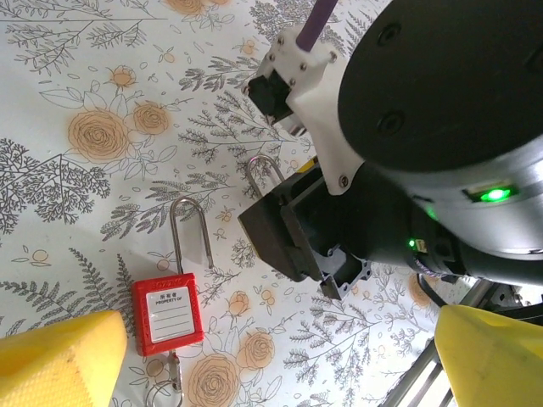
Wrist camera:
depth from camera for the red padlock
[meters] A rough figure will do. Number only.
0.21
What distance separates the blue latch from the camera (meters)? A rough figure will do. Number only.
Not visible
